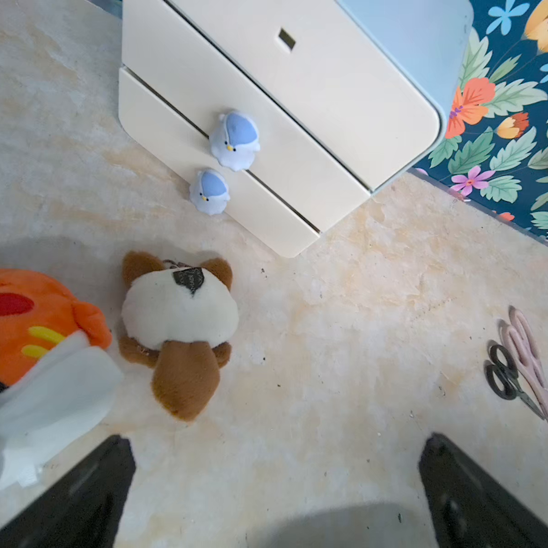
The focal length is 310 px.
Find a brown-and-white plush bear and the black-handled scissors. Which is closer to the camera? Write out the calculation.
Brown-and-white plush bear: at (179, 307), depth ≈ 18.8 cm
Black-handled scissors: at (502, 370), depth ≈ 37.7 cm
Depths: 18.8 < 37.7
Closer: brown-and-white plush bear
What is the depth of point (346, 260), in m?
0.32
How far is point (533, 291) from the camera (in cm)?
48.5
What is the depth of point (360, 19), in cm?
13.1
